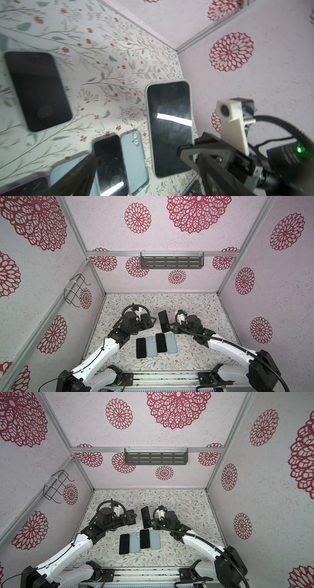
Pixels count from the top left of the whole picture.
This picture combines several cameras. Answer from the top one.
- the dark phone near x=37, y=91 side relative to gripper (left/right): left
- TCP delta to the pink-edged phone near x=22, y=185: left by 19.7 centimetres, down by 10.8 centimetres, forward by 3.7 centimetres
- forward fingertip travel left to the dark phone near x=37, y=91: 13.5 centimetres
